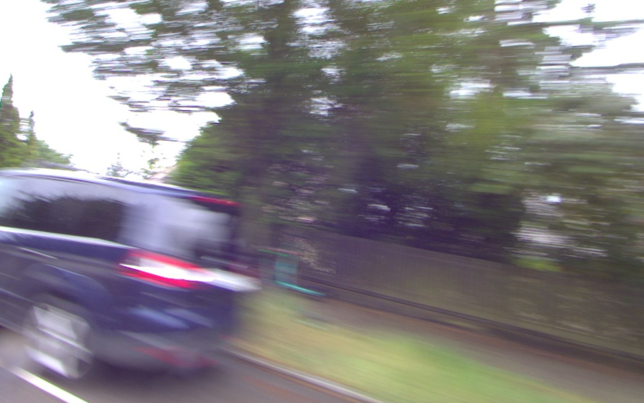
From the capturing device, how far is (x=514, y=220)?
838 centimetres

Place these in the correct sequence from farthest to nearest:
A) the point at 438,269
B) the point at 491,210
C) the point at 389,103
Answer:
the point at 438,269 → the point at 491,210 → the point at 389,103

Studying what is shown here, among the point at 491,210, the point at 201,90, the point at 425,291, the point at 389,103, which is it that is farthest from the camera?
the point at 425,291

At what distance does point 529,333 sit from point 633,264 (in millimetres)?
1867

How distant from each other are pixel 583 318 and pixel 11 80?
1833 cm

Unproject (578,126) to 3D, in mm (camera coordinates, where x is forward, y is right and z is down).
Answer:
(6944, 3669, -1042)

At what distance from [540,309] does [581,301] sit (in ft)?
4.26

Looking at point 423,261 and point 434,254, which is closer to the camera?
point 423,261

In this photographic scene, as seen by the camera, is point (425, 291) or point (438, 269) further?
point (438, 269)

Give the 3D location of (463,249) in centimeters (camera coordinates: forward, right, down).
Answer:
(923, 275, 90)

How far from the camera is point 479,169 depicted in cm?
753

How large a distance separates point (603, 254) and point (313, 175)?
22.9ft

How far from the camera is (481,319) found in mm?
8455

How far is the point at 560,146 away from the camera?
730cm

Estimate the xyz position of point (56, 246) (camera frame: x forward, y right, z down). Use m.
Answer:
(3.62, -2.23, 0.36)

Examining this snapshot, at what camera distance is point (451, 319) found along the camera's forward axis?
28.0 ft

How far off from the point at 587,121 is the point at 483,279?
10.1 feet

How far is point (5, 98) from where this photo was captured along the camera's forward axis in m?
15.4

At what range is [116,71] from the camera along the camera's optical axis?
21.9 feet

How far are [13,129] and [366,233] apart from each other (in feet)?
42.3

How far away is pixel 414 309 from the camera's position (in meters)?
8.87

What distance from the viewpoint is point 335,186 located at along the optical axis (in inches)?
456
